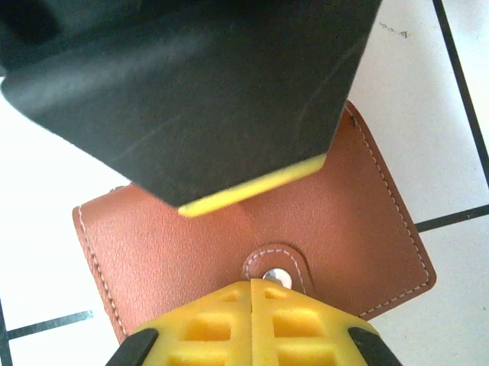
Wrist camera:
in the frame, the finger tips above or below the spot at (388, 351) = above
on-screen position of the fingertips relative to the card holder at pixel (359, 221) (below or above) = below
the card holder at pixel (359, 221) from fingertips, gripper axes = right 0.036 m, up 0.017 m and forward 0.017 m
